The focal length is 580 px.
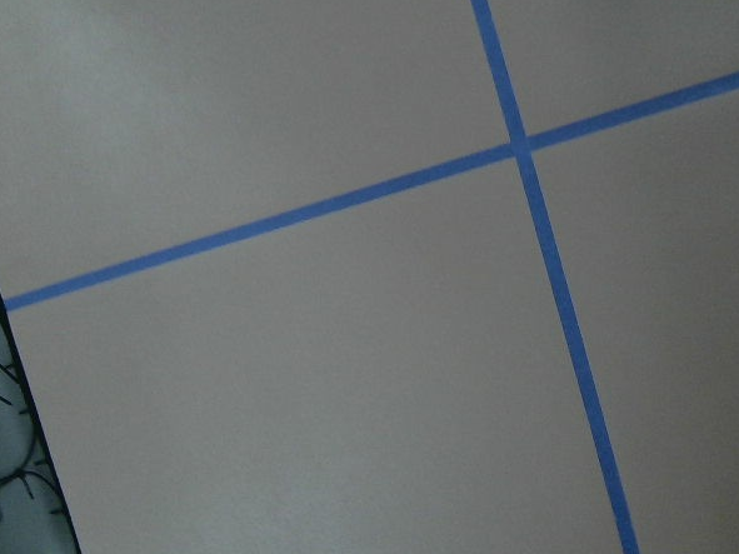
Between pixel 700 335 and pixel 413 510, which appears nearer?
pixel 700 335

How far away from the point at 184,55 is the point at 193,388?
0.769 feet

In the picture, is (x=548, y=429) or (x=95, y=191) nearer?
(x=548, y=429)

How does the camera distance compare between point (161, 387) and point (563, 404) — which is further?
point (161, 387)

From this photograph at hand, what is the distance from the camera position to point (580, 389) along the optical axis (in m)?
0.377

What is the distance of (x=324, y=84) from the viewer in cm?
39.0

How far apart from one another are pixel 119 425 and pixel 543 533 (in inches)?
12.35

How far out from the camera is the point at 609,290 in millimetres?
370

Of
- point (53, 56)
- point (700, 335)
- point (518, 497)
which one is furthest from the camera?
point (53, 56)

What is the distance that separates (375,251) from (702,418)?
0.234 m

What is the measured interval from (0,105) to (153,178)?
132 mm

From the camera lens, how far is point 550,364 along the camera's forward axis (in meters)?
0.379

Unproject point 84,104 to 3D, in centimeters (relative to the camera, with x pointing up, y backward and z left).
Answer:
(12.4, -42.0, 20.4)

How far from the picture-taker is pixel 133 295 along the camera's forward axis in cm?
42.5

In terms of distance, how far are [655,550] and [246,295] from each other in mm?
323

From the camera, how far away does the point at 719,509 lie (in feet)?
1.207

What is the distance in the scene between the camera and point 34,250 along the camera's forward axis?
1.426 feet

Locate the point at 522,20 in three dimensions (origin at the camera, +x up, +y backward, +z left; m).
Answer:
(0.161, -0.367, -0.096)

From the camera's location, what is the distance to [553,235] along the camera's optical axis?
37.3 centimetres

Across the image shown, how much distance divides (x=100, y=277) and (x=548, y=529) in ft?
1.187

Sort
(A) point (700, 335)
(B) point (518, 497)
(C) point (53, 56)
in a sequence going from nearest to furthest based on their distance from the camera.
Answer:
(A) point (700, 335)
(B) point (518, 497)
(C) point (53, 56)

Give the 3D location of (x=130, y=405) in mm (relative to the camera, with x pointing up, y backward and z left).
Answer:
(-96, -431, 177)

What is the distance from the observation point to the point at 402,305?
0.393 m
